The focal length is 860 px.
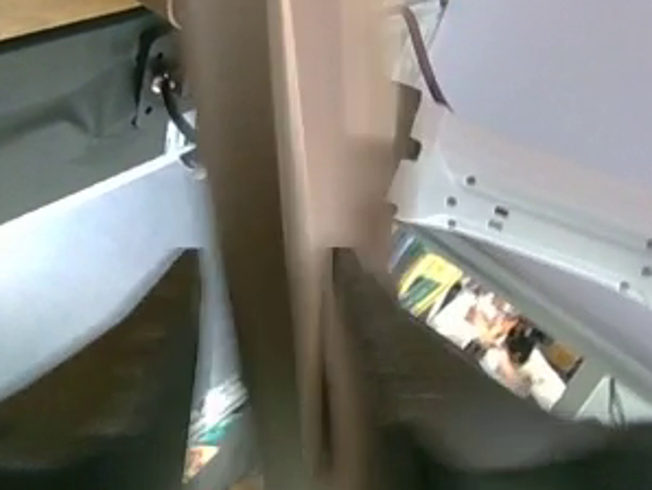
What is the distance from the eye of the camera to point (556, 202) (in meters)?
0.522

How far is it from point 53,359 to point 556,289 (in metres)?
0.513

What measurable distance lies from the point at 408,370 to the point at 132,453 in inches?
1.24

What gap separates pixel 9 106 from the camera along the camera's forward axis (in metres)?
0.448

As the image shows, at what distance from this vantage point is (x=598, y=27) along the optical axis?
75.7cm

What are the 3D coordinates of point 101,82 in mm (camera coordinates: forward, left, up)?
(495, 134, 97)

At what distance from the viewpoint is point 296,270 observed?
0.130m

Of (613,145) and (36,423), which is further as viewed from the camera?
(613,145)

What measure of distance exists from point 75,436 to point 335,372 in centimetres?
5.5

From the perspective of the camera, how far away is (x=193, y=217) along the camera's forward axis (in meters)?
0.684

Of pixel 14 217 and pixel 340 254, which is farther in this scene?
pixel 14 217

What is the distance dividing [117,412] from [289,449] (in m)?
0.060

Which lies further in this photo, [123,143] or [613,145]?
[613,145]

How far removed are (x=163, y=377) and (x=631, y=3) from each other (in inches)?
28.89

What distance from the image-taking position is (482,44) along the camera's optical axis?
32.72 inches

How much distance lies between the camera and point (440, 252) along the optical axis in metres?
0.937

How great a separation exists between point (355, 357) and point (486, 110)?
0.792 meters

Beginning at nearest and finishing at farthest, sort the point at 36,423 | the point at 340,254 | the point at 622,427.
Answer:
the point at 622,427 → the point at 36,423 → the point at 340,254

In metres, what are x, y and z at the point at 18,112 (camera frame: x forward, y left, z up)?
(0.456, 0.169, 0.073)

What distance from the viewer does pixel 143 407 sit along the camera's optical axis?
80 millimetres

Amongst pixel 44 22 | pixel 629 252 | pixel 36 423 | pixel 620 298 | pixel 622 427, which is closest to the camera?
pixel 622 427

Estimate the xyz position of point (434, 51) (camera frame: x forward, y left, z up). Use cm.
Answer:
(86.6, -11.0, 19.8)

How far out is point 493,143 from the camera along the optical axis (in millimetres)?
530
